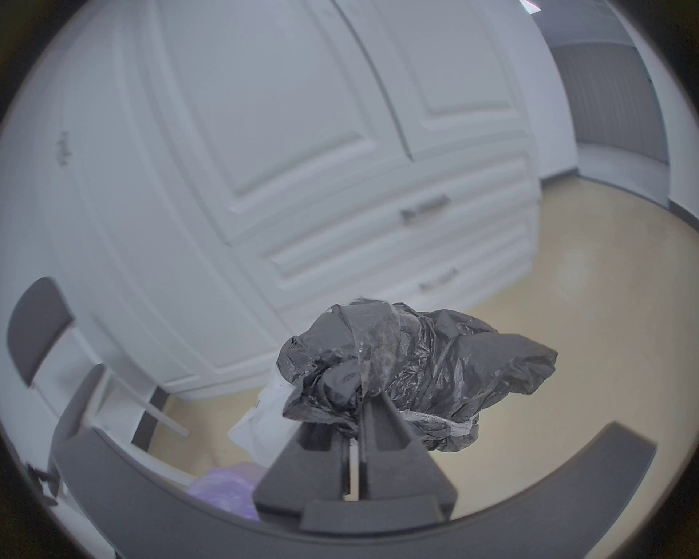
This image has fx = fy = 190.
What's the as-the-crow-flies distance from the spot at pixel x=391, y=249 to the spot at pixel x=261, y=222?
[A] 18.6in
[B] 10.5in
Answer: B
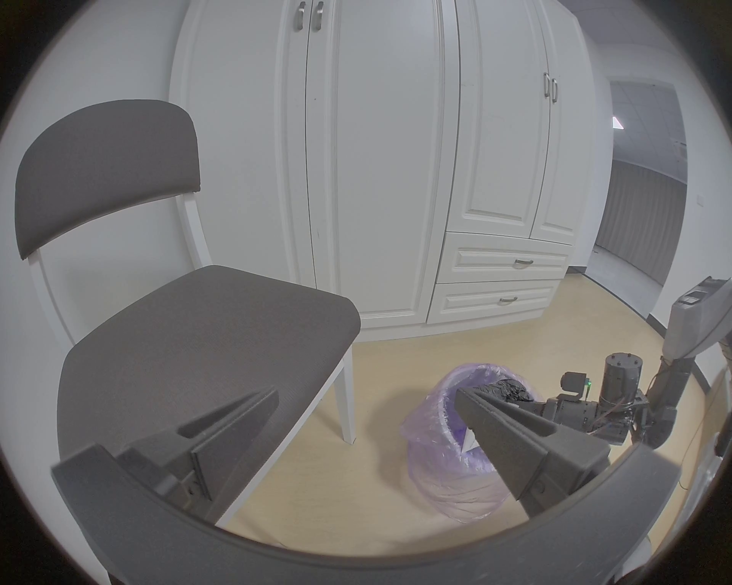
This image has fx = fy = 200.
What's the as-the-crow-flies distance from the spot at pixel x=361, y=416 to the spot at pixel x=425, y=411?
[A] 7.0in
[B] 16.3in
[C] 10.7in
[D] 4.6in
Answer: C
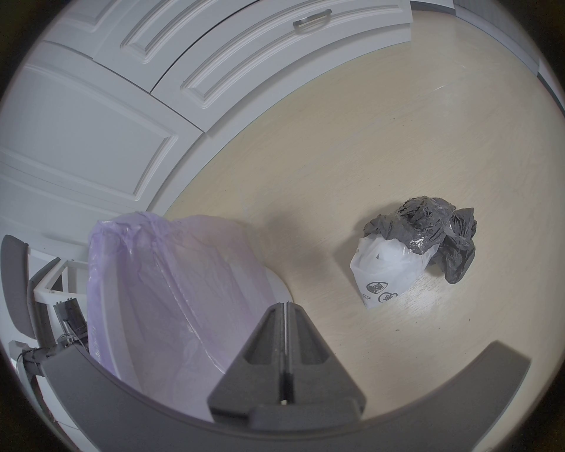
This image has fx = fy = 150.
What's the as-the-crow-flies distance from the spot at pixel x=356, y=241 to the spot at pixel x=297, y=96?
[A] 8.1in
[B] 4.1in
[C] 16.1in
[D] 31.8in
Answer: C
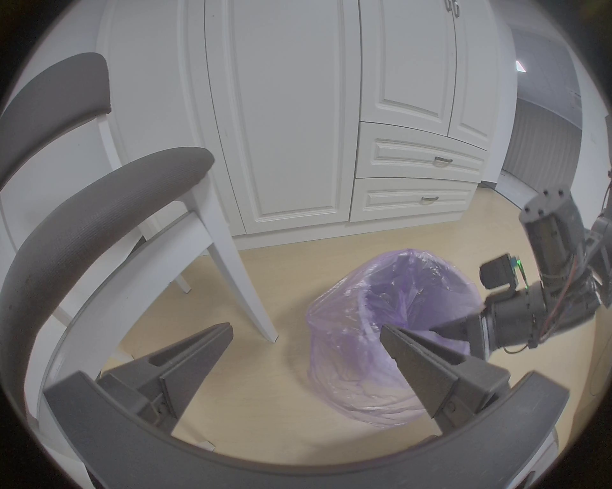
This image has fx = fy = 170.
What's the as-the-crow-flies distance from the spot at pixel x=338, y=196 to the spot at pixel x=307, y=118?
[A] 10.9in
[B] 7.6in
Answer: A
